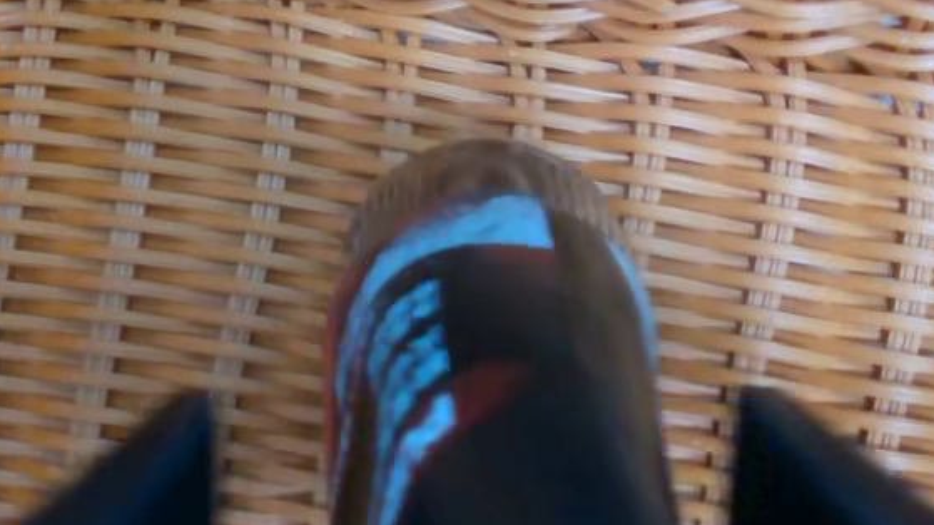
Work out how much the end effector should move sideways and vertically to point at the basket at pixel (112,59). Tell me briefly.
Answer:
The move is 62 mm to the left and 27 mm up.
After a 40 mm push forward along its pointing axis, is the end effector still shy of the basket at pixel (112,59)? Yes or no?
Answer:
yes
